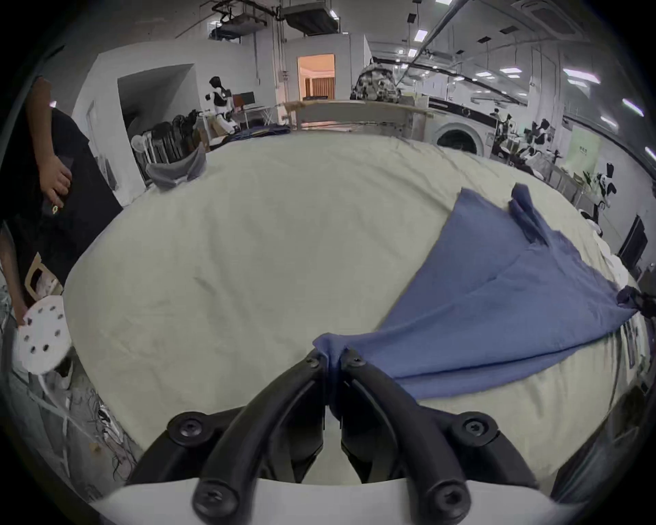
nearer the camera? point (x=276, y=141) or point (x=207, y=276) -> Point (x=207, y=276).
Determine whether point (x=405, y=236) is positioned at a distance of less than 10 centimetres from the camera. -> No.
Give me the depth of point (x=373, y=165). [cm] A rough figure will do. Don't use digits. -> Forty-one centimetres.
